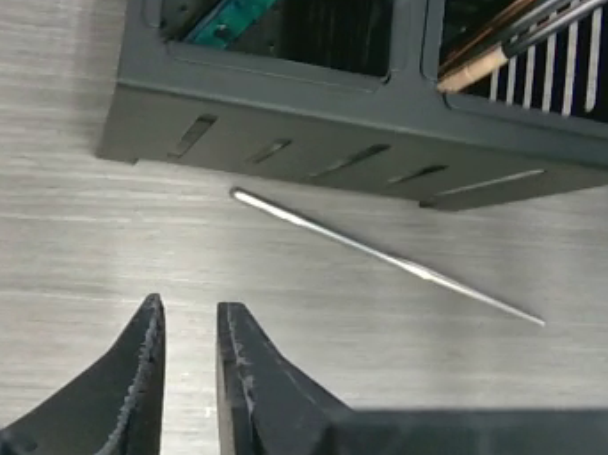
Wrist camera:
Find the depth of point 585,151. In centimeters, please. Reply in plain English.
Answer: Looks like 25.2 cm.
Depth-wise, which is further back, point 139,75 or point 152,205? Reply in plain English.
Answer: Point 152,205 is further away.
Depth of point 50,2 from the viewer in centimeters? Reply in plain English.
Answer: Roughly 31.9 cm from the viewpoint.
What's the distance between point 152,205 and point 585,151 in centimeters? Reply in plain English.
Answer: Best guess: 18.5 cm.
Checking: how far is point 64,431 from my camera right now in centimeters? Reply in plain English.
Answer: The camera is 7.9 cm from point 64,431.
